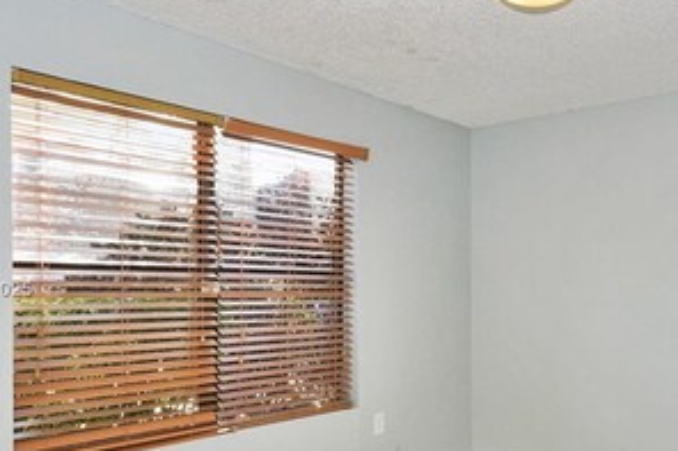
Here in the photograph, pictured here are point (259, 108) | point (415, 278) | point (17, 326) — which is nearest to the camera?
point (17, 326)

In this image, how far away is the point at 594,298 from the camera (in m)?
3.90

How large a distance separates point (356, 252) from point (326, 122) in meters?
0.75

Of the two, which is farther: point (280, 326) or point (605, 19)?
point (280, 326)

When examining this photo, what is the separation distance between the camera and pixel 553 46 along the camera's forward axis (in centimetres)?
312

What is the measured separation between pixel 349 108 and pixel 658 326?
2.20 m

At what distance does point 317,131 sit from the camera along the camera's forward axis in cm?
376

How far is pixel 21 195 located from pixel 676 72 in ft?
10.1

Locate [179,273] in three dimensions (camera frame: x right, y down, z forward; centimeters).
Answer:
(-68, 23, 317)

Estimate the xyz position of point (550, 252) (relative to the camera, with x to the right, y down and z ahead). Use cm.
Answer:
(140, 18, 417)

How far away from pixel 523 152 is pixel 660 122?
0.95 metres

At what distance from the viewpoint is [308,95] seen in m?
3.74

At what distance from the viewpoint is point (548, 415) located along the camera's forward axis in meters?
4.07

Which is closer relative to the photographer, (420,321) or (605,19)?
(605,19)

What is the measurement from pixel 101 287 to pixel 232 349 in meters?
0.71

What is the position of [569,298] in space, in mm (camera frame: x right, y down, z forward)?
(1483, 469, 4034)

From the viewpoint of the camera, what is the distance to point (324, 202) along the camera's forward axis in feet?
12.6

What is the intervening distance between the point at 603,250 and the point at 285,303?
1.94 metres

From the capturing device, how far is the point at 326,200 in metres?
3.86

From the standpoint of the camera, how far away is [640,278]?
3692 mm

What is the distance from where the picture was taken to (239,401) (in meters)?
3.34

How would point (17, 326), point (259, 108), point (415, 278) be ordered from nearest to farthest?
point (17, 326) < point (259, 108) < point (415, 278)

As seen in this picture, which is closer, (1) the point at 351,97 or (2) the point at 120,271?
(2) the point at 120,271
